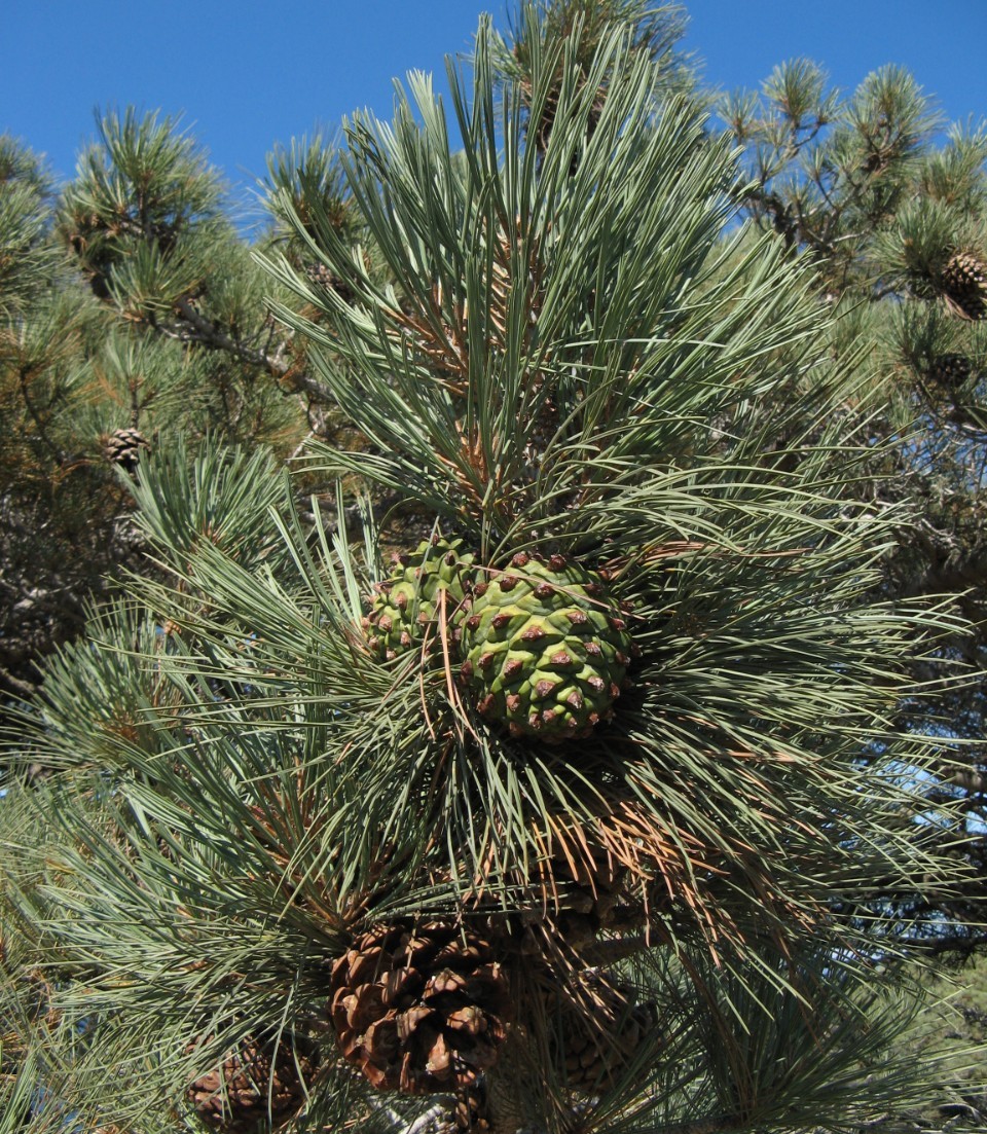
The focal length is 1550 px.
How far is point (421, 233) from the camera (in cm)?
99.1
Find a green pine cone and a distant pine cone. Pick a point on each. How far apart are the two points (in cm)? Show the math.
Green pine cone: at (545, 648), depth ≈ 91.2 cm
Distant pine cone: at (419, 1008), depth ≈ 96.2 cm
Gap across the image ≈ 23.7 cm
Depth gap = 96.2 − 91.2 = 5.0 cm
Total distance = √(gap across the image² + depth gap²) = √(23.7² + 5.0²) = 24.2 cm
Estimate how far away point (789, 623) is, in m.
1.009
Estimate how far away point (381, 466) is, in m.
1.072
